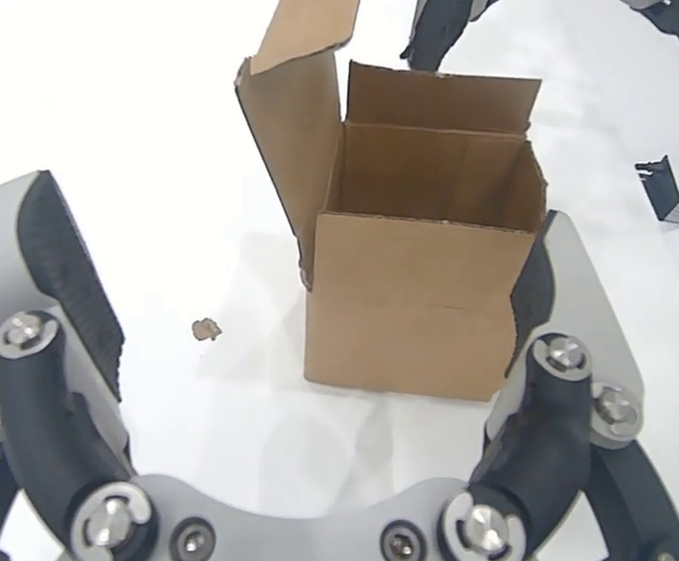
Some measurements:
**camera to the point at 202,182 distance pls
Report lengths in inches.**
11.2

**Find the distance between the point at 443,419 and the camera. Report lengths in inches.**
9.0

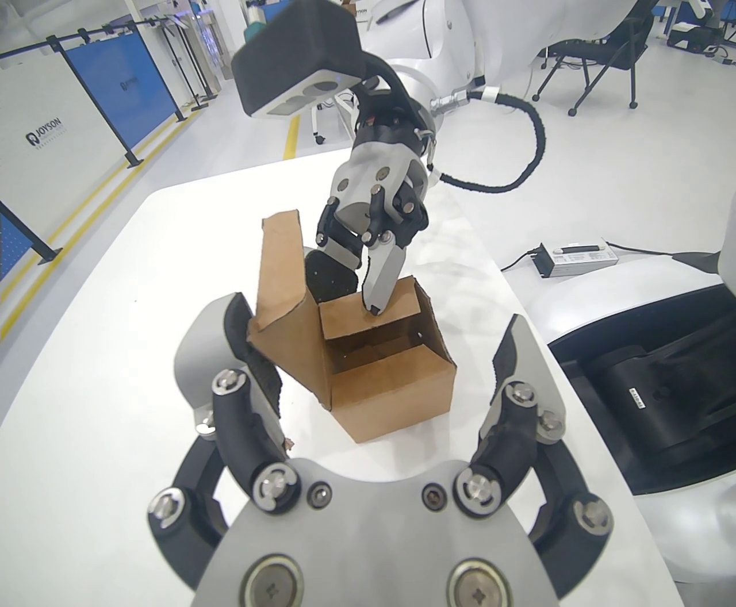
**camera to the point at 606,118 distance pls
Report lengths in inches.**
78.5

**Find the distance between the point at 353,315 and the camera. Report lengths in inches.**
7.4

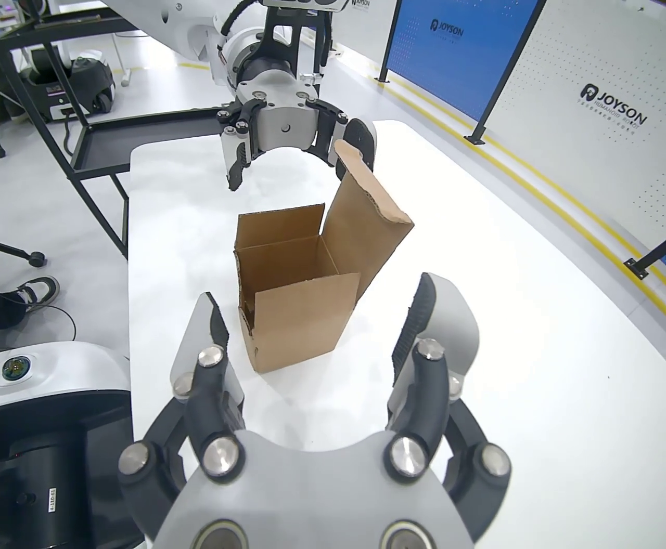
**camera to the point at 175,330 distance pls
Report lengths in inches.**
10.0

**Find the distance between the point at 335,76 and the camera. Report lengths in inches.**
99.9

